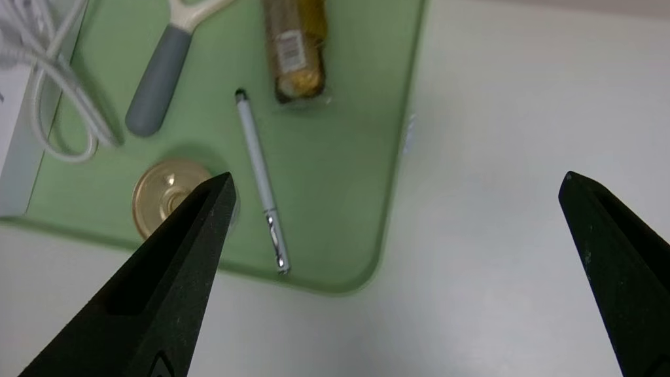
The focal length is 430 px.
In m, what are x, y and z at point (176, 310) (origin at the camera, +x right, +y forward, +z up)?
(-0.029, 0.079, -0.023)

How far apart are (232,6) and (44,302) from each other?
0.925ft

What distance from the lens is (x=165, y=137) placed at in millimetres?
336

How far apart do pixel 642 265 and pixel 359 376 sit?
0.263 metres

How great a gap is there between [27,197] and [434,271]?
0.327 metres

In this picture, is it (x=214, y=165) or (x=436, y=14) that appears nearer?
(x=436, y=14)

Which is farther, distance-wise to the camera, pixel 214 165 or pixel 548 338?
pixel 214 165

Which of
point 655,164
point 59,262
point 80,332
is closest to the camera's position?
point 80,332

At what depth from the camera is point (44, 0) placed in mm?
320

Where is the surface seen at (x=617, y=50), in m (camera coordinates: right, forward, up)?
(0.193, 0.281, 0.095)

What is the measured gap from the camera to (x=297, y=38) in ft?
0.930

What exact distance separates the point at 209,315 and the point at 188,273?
26.5cm

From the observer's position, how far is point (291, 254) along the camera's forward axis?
0.316 metres

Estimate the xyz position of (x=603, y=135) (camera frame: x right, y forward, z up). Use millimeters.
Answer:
(184, 280, 36)

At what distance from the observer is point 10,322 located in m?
0.360

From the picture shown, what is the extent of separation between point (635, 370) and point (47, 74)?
384 millimetres

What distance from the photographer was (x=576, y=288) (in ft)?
0.920

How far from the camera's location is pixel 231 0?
1.076 ft

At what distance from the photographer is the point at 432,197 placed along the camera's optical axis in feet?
0.984

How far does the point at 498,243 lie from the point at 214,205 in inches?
9.39

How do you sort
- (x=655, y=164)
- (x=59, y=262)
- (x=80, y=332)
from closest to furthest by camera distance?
(x=80, y=332), (x=655, y=164), (x=59, y=262)

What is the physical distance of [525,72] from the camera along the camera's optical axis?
11.46 inches

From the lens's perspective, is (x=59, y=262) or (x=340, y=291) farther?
(x=59, y=262)
